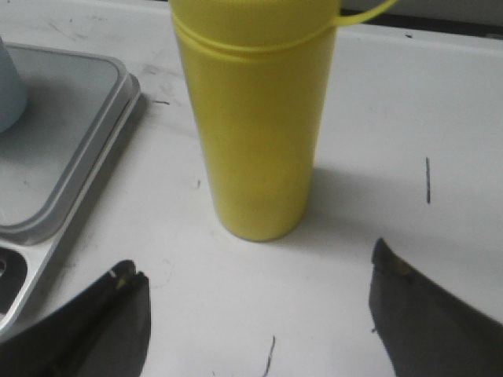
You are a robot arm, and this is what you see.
What lateral offset separates the scale located at 82,94 from the gripper's fingertips in cm? Left: 12.0 centimetres.
Tell me how much farther the gripper must advance to line up with the cup located at 255,55. [cm] 3.8 centimetres.
how far till the fingertips are even with the scale located at 82,94
[cm] 17.6 centimetres.
